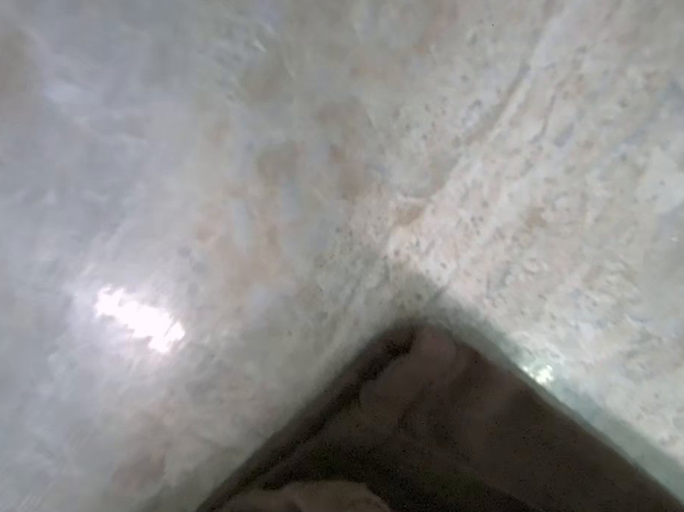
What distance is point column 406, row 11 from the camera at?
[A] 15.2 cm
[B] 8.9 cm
[B]
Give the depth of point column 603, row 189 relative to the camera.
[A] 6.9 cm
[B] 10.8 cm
[B]
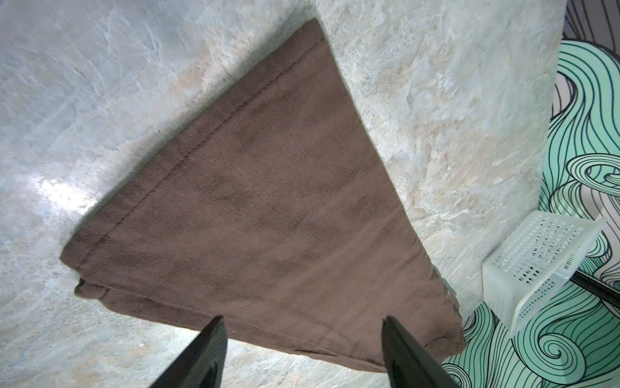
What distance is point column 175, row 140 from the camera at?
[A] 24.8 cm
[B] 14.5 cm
[B]
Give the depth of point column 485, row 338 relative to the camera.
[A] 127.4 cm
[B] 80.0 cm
[B]
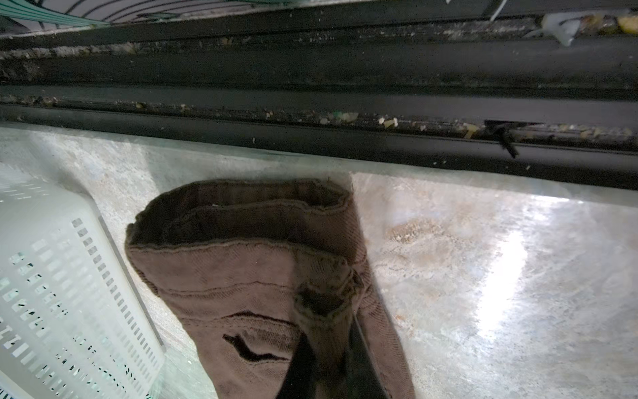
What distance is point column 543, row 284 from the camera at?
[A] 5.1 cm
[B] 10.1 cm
[B]
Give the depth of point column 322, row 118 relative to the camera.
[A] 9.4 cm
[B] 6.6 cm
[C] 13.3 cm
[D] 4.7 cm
[C]
